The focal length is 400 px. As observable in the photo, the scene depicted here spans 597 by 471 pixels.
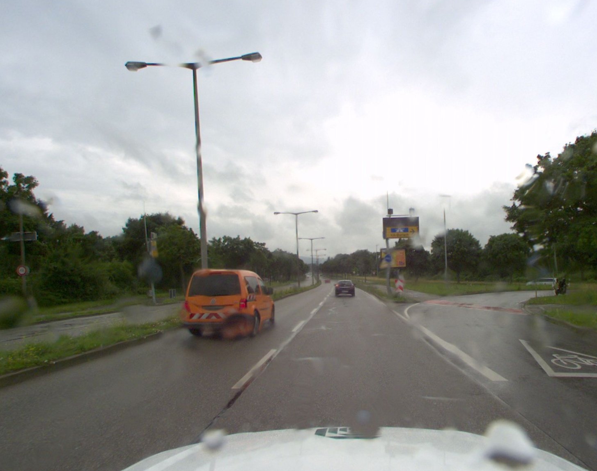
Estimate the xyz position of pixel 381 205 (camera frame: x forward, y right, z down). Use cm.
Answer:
(2867, 612, -206)

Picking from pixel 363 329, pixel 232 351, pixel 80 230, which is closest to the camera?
pixel 232 351

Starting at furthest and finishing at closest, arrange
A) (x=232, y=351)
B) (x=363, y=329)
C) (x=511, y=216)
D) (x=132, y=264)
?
1. (x=132, y=264)
2. (x=511, y=216)
3. (x=363, y=329)
4. (x=232, y=351)

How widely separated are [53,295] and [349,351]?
40132 millimetres

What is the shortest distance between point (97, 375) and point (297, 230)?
45419mm

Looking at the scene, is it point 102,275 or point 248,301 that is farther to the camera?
point 102,275

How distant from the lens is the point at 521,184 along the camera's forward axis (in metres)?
29.0

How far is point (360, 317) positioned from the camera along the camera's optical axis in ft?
50.3

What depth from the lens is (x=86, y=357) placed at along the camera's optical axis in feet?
26.1

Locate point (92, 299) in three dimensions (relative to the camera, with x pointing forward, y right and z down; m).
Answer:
(43.17, -20.93, 6.67)

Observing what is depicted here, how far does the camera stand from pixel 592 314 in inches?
474

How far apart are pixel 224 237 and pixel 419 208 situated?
50176 mm

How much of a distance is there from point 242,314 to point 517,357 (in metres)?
6.02

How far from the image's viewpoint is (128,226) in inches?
2433

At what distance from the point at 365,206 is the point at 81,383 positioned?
79.5ft

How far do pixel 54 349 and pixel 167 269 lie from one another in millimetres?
52391

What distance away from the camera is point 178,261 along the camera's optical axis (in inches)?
2006

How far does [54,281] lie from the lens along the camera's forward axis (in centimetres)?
4059

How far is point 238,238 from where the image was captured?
243ft

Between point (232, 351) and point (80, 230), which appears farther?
point (80, 230)

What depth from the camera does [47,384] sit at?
6.18 metres

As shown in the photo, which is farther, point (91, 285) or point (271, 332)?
point (91, 285)

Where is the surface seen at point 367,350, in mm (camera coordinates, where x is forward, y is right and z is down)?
(7954, 1450, 2359)
